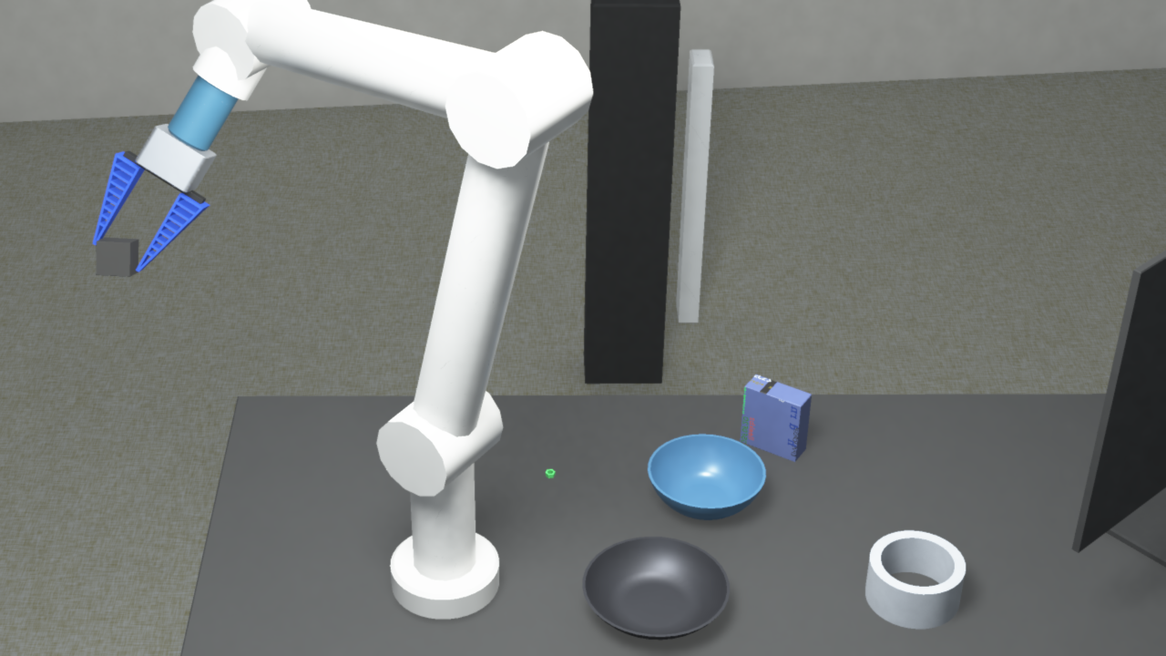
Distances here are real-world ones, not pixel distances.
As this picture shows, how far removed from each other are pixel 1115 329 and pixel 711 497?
1951 millimetres

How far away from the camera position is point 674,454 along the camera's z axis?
204.7cm

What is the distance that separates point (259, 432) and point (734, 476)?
0.556 m

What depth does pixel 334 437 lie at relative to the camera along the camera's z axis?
6.923ft

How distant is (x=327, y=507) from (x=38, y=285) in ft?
6.555

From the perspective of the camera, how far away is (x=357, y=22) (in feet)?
5.671

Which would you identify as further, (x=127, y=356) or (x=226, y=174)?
(x=226, y=174)

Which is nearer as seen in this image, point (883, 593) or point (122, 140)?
point (883, 593)

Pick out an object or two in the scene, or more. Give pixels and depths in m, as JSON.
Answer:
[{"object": "cube", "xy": [117, 257], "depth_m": 1.943}]

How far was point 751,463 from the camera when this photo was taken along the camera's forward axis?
6.658 feet

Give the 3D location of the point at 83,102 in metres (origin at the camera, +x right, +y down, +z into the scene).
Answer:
(-1.208, -0.545, 4.383)

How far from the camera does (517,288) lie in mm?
3810

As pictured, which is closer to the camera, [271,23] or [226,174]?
[271,23]

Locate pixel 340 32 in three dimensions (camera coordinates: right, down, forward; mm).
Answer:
(-230, -280, 1719)

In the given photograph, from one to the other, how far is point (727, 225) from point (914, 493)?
2.037 metres

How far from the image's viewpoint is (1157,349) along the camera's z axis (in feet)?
5.662

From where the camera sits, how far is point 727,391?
11.545ft

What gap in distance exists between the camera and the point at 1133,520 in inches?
78.50
